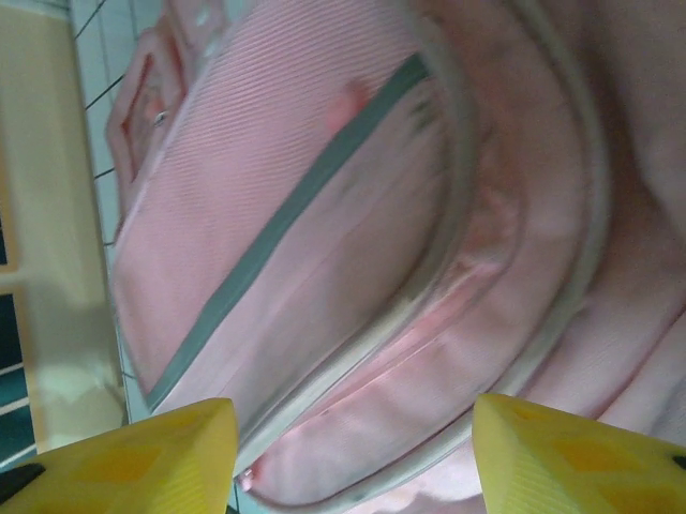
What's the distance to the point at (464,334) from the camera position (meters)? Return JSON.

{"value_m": 0.122}

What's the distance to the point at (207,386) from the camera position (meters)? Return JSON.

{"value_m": 0.183}

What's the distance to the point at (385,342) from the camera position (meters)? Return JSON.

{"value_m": 0.112}

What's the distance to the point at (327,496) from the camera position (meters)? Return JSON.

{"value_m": 0.162}

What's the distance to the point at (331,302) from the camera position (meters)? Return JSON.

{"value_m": 0.120}

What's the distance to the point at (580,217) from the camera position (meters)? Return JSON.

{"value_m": 0.113}

